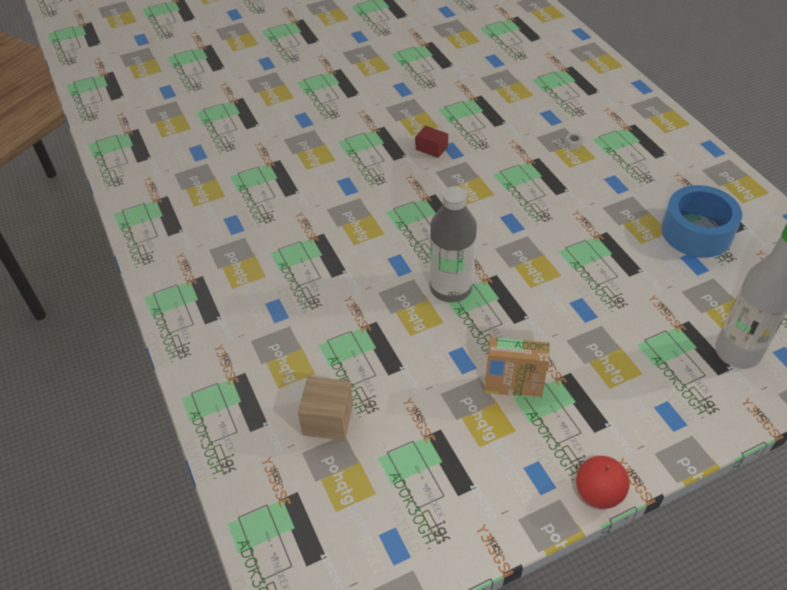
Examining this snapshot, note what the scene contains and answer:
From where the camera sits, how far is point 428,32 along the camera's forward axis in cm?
158.6

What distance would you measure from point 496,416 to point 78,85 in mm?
1012

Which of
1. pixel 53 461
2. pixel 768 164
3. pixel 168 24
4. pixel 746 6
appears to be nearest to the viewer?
pixel 168 24

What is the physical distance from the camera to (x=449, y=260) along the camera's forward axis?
1.081 m

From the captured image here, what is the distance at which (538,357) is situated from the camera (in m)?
0.980

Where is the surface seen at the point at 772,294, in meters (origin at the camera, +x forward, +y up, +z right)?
(0.955, 0.000, 0.444)

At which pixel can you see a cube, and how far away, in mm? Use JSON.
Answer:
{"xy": [326, 408], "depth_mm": 976}

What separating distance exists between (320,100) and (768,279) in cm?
82.8

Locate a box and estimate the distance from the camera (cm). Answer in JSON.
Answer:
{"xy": [516, 367], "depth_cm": 99.6}

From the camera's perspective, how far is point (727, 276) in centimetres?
116.4

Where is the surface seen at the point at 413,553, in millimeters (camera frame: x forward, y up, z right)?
(913, -290, 22)

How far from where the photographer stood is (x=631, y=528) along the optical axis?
5.339 feet

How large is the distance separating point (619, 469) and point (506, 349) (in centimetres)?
19.0

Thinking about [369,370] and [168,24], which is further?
[168,24]

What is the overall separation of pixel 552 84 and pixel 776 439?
75.2 cm

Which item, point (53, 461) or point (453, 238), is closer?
point (453, 238)

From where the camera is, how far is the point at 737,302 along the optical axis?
1.009m

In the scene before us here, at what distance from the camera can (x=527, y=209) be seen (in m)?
1.263

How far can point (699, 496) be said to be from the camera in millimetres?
1667
